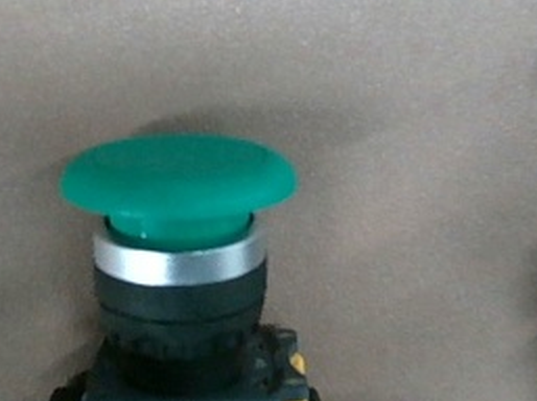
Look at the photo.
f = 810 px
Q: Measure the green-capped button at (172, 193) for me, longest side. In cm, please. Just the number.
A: 3.6
